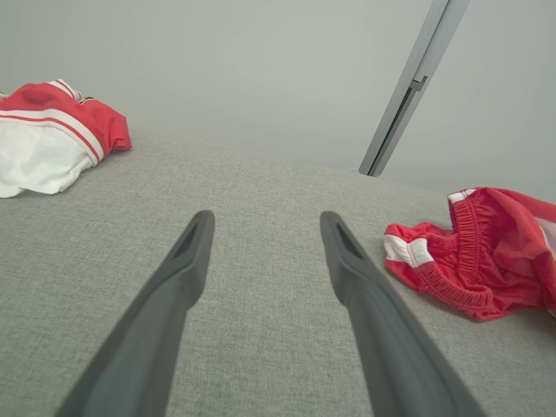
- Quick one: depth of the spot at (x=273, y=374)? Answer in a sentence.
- The camera is 17.3 cm from the spot at (x=273, y=374).
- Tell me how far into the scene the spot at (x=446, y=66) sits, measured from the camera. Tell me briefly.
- About 61.2 cm from the camera.
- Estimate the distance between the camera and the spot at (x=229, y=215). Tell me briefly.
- 27.7 cm or so.
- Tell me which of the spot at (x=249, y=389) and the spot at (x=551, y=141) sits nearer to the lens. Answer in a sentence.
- That would be the spot at (x=249, y=389).
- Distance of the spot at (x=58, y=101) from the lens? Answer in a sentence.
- The depth is 27.9 cm.
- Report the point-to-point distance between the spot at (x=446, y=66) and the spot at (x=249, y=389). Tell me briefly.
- Just about 73.0 cm.
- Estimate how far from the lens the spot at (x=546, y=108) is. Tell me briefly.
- Roughly 64.2 cm.
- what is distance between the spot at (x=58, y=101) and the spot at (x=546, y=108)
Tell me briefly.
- Best guess: 94.8 cm.
